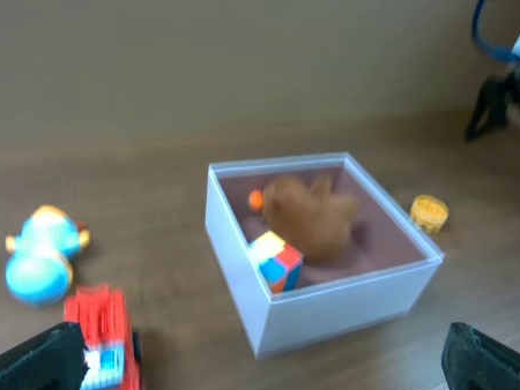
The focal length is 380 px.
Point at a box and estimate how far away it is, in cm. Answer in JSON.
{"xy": [358, 292], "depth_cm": 33.7}
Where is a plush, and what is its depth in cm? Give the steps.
Pixel: (309, 214)
Edges: (275, 178), (346, 246)
Size in the image = √((346 - 275)² + (246 - 178)²) = 98 px
Real size ≈ 11.6 cm
Distance = focal length × real size / size in the image = 380 × 11.6 / 98 = 45.0 cm
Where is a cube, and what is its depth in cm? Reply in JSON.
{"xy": [276, 257], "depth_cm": 39.0}
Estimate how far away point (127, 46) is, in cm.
52.2
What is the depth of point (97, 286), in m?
0.389
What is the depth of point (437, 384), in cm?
36.4
